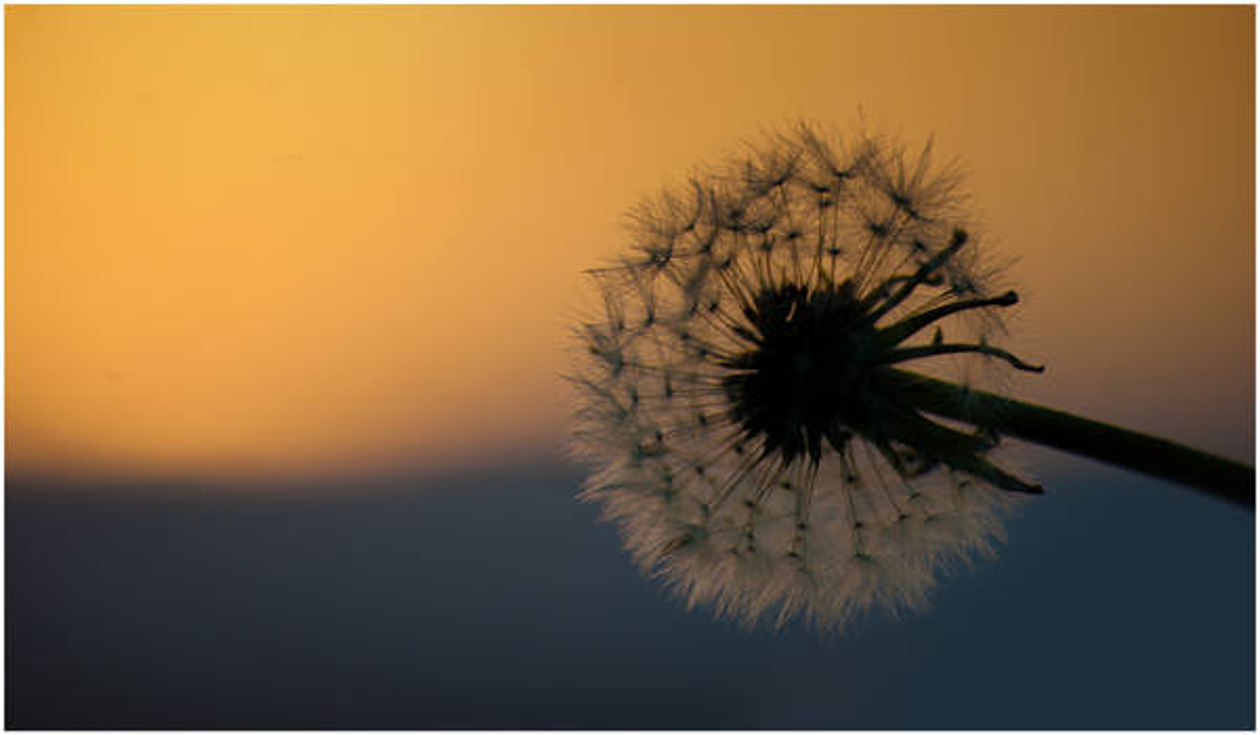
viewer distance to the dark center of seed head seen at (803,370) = 7 cm
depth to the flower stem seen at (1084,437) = 7 cm
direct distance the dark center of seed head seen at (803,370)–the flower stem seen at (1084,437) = 2 cm
